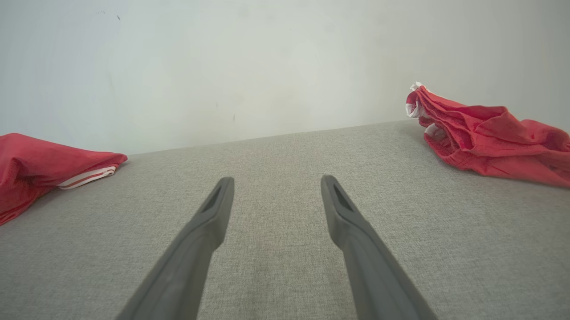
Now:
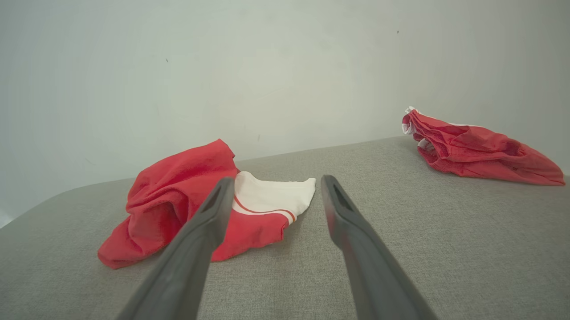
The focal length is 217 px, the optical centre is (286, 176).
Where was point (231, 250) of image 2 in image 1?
hidden
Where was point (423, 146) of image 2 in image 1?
[431, 133]
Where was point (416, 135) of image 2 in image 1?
[422, 119]
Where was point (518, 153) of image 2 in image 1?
[563, 147]
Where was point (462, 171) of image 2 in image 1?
[486, 169]
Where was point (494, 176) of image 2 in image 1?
[527, 177]
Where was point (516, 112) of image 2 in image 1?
[525, 99]
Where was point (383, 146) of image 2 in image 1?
[380, 131]
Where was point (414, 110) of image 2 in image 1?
[422, 86]
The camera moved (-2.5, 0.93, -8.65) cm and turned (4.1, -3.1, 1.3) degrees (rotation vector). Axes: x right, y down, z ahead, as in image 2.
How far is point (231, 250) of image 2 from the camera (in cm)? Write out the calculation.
Same point in image 1: hidden, so can't triangulate
Depth: about 22.4 cm
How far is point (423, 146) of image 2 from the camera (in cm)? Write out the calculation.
Same point in image 1: (431, 133)
Lens distortion: small
With the camera's turn undone = (431, 133) rotated by (-4.1, 3.1, -1.3) degrees = (446, 144)
Disparity in x = 446 - 423 = 23 px
Pixels from centre = 446 - 286 = 160 px
Depth = (focal length * move right - pixels from centre * move ahead) / disparity = (217 * (-2.5) - 160 * (-8.65)) / 23 = (-542.5 - (-1384)) / 23 = 841.5 / 23 = 36.6 cm
